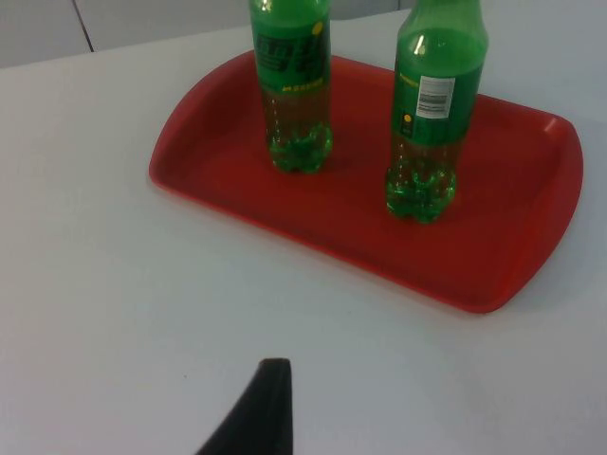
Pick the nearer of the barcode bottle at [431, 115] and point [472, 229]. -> The barcode bottle at [431, 115].
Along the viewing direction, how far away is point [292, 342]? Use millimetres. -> 443 millimeters.
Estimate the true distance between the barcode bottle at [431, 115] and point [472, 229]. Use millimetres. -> 131 millimeters.
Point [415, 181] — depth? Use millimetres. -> 478 millimeters.
